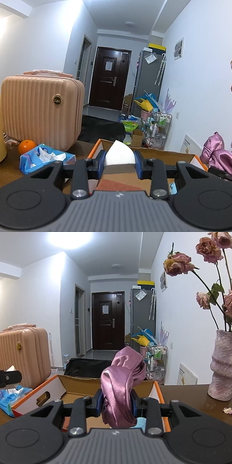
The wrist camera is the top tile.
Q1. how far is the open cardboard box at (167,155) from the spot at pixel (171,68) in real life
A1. It's about 88.6 in.

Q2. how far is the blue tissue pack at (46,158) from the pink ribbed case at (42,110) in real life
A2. It's about 6.0 in.

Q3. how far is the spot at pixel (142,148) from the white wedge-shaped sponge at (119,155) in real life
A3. It's about 11.5 in.

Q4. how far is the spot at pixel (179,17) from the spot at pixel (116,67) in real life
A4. It's about 111.0 in.

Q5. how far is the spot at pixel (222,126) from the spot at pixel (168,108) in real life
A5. It's about 52.9 in.

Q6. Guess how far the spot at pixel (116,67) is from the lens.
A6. Around 173.9 in.

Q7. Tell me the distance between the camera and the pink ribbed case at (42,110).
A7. Estimated at 14.4 in.

